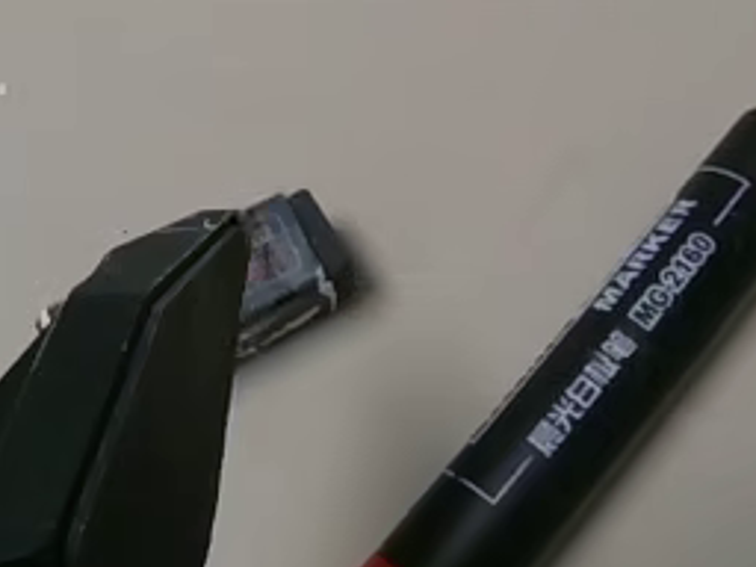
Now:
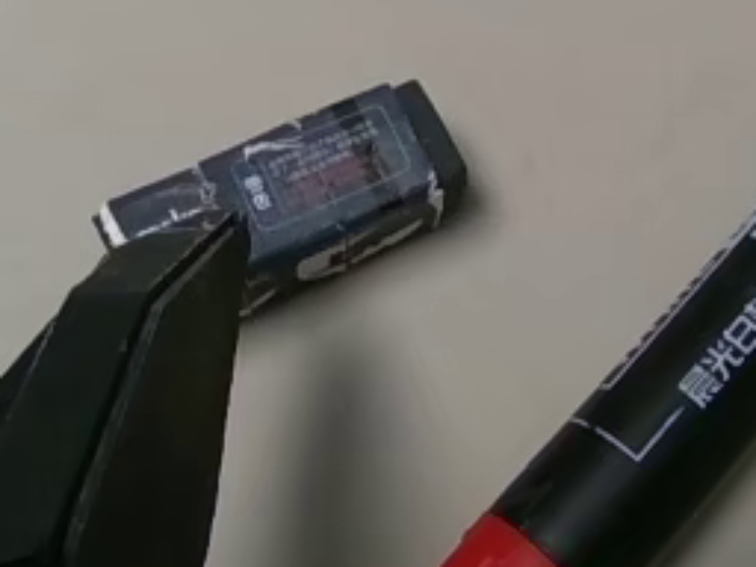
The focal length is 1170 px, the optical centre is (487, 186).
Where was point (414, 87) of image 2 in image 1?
[305, 195]
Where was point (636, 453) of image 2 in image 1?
[492, 498]
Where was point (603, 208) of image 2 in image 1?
[474, 287]
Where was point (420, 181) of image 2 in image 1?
[310, 276]
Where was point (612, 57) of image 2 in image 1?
[480, 155]
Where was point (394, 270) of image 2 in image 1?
[296, 351]
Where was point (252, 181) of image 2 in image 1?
hidden
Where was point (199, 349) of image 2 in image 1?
on the gripper
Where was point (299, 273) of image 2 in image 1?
hidden
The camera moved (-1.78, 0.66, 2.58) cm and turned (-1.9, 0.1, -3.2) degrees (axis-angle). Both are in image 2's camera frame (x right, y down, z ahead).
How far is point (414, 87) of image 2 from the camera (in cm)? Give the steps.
In image 1: (305, 195)
Lens distortion: small
Corrected for the turn = (305, 195) rotated by (1.9, -0.1, 3.2) degrees = (304, 146)
Parallax in x = 304 - 414 = -110 px
Pixels from centre = 304 - 487 = -183 px
Depth = (focal length × move right - pixels from centre × move ahead) / parallax = (1170 × (-1.78) - (-183) × 2.58) / (-110) = (-2082.6 - (-472.14)) / (-110) = -1610.46 / (-110) = 14.6 cm
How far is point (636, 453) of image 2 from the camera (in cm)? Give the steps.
In image 1: (492, 498)
Lens distortion: small
Corrected for the turn = (492, 498) rotated by (1.9, -0.1, 3.2) degrees = (474, 457)
Parallax in x = 474 - 636 = -162 px
Pixels from centre = 474 - 487 = -13 px
Depth = (focal length × move right - pixels from centre × move ahead) / parallax = (1170 × (-1.78) - (-13) × 2.58) / (-162) = (-2082.6 - (-33.54)) / (-162) = -2049.06 / (-162) = 12.6 cm
